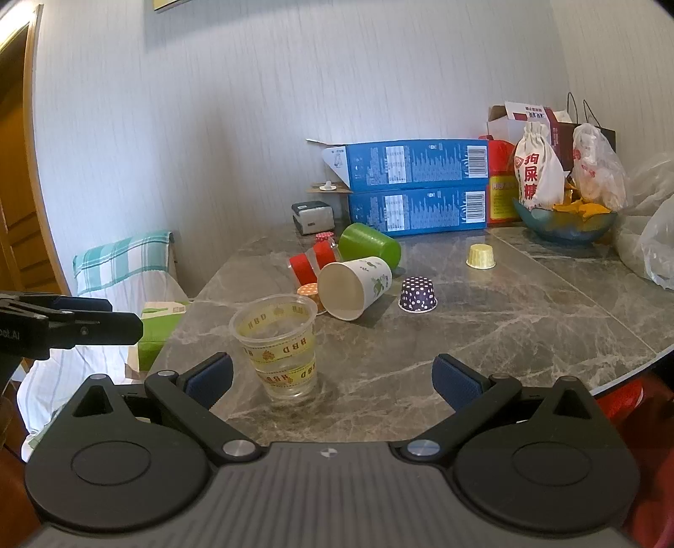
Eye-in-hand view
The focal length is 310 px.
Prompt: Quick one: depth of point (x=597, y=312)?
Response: Point (x=597, y=312) is at a depth of 29.3 cm.

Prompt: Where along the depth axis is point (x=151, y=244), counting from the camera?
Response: Judging by eye, point (x=151, y=244) is 84.5 cm from the camera.

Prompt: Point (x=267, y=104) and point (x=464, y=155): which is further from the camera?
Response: Between point (x=267, y=104) and point (x=464, y=155), the greater distance from the camera belongs to point (x=267, y=104).

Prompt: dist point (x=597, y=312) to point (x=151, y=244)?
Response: The straight-line distance between point (x=597, y=312) and point (x=151, y=244) is 106.4 cm.

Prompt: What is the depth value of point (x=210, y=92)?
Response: The scene depth at point (x=210, y=92) is 76.7 cm.

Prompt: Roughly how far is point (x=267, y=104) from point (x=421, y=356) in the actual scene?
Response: The distance separating point (x=267, y=104) and point (x=421, y=356) is roughly 81.8 cm.

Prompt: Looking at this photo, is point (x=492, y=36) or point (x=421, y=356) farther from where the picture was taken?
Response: Of the two, point (x=492, y=36) and point (x=421, y=356), the farther is point (x=492, y=36).

